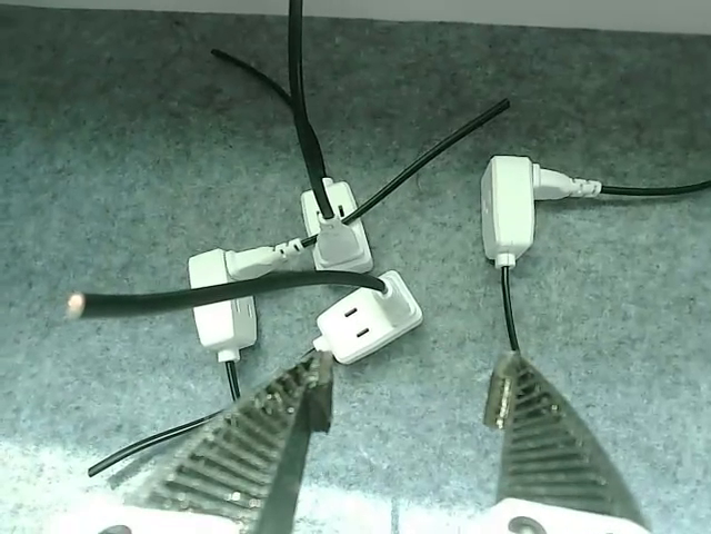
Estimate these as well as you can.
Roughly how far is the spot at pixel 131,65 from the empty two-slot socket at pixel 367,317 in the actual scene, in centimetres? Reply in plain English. I get 22.9 centimetres.
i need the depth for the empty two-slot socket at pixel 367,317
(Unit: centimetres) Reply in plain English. Close to 24.9 centimetres.
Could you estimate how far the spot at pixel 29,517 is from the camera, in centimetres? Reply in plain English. 25.6 centimetres or so.
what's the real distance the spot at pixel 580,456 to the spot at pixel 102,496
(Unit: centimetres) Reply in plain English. My estimate is 25.5 centimetres.
